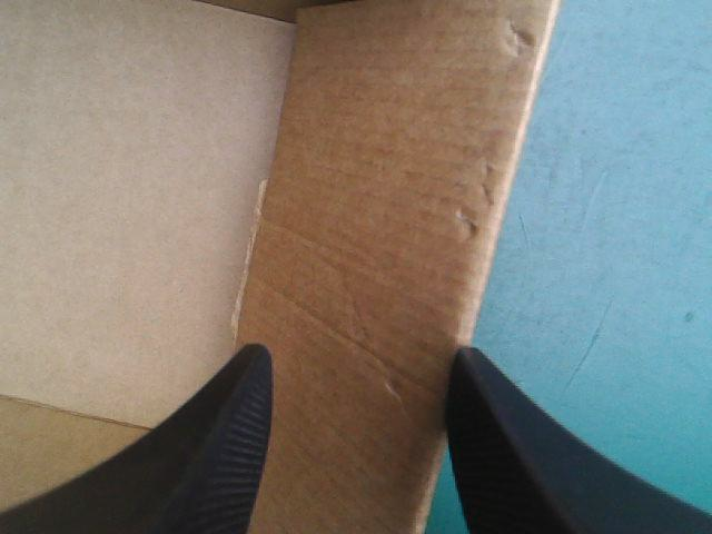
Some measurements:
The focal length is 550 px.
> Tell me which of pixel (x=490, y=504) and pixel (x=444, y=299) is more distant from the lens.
That's pixel (x=444, y=299).
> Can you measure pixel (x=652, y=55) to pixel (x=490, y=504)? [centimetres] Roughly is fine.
Looks like 19 centimetres.
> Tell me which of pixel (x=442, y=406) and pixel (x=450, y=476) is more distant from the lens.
Pixel (x=450, y=476) lies farther out.
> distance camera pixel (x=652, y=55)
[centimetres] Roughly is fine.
About 21 centimetres from the camera.
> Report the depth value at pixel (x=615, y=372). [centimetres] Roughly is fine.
I'd say 23 centimetres.
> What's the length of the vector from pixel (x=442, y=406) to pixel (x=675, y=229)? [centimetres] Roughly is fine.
They're about 15 centimetres apart.
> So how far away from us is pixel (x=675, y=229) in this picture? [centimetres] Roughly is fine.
Maybe 22 centimetres.
